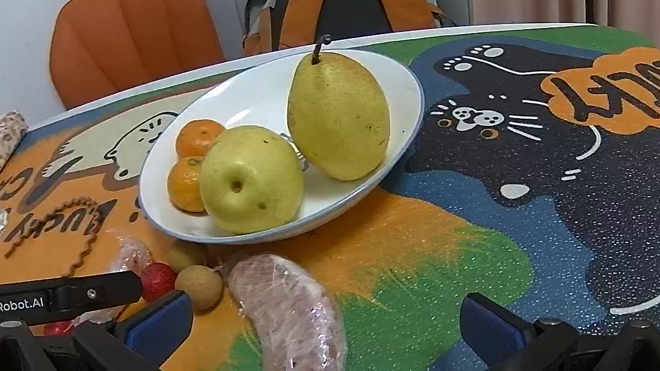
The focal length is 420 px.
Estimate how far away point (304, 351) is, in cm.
17.5
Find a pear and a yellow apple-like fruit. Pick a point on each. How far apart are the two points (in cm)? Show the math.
Pear: pixel (338, 116), depth ≈ 21.8 cm
Yellow apple-like fruit: pixel (251, 181), depth ≈ 20.9 cm
Gap in the image plane ≈ 5.6 cm
Depth gap = 21.8 − 20.9 = 0.9 cm
Straight-line distance = √(gap in the image plane² + depth gap²) = √(5.6² + 0.9²) = 5.7 cm
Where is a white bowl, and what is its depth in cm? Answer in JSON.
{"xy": [402, 88], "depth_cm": 27.6}
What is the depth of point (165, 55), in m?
1.019
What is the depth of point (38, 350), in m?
0.067
